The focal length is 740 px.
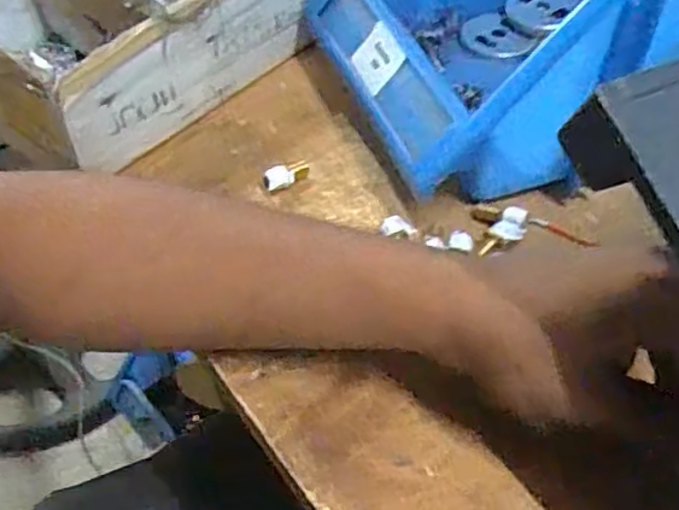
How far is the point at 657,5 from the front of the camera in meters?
0.340

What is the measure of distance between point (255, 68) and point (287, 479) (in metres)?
0.279

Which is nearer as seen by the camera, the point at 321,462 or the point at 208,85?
the point at 321,462

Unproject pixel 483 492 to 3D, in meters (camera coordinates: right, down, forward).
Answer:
(0.060, 0.100, 0.304)

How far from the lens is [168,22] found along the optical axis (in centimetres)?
40.7

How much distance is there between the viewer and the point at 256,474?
0.568m

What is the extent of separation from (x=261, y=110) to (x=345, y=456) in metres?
0.248

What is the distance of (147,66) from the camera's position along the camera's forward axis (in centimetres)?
40.8

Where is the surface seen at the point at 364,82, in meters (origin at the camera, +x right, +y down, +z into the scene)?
(0.014, -0.100, 0.439)

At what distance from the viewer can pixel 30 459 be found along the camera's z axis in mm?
1178

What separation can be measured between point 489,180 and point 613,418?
0.158m

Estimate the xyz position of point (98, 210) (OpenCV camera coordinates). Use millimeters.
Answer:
(-106, -19, 323)

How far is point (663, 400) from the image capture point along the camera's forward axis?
10.97 inches

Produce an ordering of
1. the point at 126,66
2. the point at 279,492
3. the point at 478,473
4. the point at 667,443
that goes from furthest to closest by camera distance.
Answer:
the point at 279,492 > the point at 126,66 > the point at 478,473 > the point at 667,443

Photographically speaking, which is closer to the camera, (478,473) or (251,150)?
(478,473)

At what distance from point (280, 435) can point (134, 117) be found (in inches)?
8.12

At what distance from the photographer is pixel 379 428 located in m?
0.323

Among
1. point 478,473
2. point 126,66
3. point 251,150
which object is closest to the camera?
point 478,473

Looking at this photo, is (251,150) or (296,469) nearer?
(296,469)

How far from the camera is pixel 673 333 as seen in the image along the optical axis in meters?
0.268

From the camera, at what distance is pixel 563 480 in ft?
0.990

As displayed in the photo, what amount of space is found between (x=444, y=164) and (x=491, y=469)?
0.157 meters

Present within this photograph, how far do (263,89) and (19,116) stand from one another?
0.492 ft
